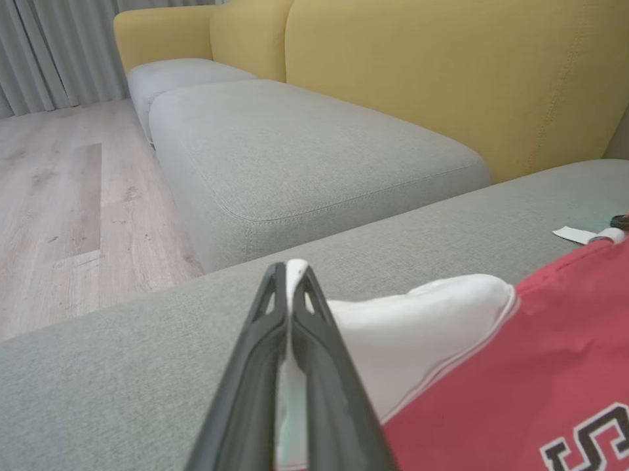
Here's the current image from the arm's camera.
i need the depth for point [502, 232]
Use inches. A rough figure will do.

14 inches

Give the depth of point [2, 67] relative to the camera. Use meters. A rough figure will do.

2.34 meters

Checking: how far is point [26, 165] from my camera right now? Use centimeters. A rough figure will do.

155 centimeters

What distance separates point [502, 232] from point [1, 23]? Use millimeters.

3619 millimeters

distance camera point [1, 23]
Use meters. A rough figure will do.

2.22 meters

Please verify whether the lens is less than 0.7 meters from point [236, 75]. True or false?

false

